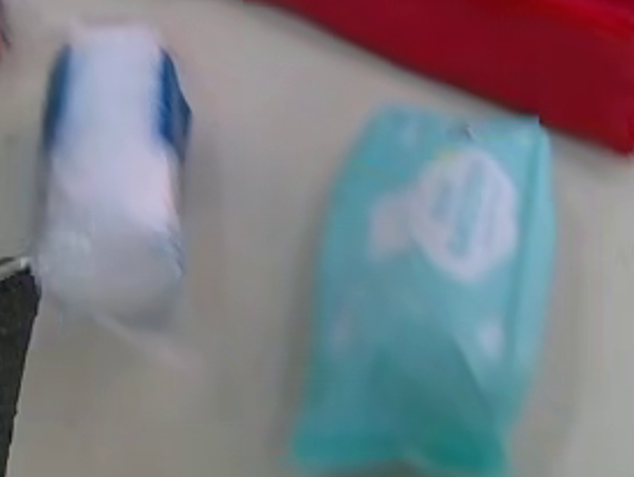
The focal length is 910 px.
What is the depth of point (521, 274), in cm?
18.4
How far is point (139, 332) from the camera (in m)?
0.196
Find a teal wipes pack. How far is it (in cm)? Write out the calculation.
Position in the image: (440, 225)
Opposite edges: (318, 281), (545, 314)
Apparent size = sqrt((545 - 318)^2 + (314 - 281)^2) = 229 px
Actual size ≈ 4.6 cm
Distance from the camera = focal length * actual size / apparent size = 910 * 4.6 / 229 = 18.3 cm
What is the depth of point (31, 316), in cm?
10.3
